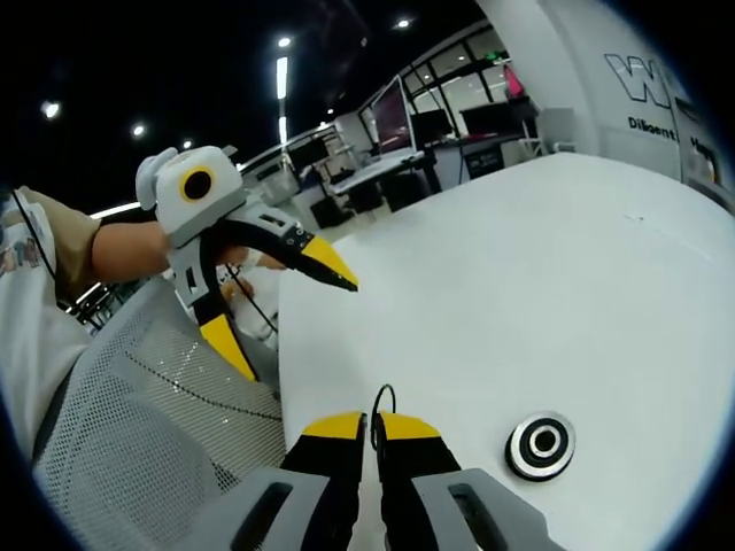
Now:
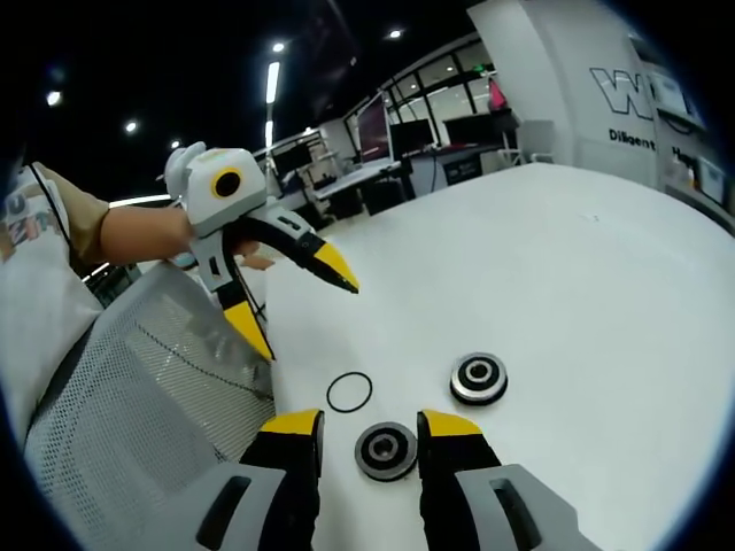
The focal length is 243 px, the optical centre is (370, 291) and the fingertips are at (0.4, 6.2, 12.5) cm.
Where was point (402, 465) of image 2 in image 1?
out of view
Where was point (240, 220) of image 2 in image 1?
[219, 224]
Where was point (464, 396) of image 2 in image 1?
[525, 473]
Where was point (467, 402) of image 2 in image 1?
[526, 477]
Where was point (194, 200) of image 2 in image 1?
[164, 207]
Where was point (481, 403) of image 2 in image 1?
[542, 479]
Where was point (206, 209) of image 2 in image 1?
[178, 216]
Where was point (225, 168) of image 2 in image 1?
[193, 168]
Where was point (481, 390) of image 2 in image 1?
[545, 467]
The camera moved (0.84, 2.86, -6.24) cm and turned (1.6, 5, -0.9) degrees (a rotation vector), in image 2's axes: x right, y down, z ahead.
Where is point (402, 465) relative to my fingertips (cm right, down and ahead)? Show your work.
In image 1: out of view, so can't triangulate
Depth ≈ 12.0 cm
Right of the camera ≈ 2.0 cm
Down from the camera ≈ 10.7 cm
From the fingertips = (right, down, depth) − fingertips = (2.0, 10.7, 12.0) − (0.4, 6.2, 12.5) = (1.6, 4.5, -0.5) cm
Would closing now pinch that exact spot? no
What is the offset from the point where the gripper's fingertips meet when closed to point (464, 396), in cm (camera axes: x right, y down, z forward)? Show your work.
In image 1: (525, 473)
Lens distortion: too large to triangulate
Depth ≈ 14.8 cm
Right of the camera ≈ 6.5 cm
Down from the camera ≈ 7.3 cm
From the fingertips = (right, down, depth) − fingertips = (6.5, 7.3, 14.8) − (0.4, 6.2, 12.5) = (6.1, 1.1, 2.3) cm
Would closing now pinch that exact spot? no
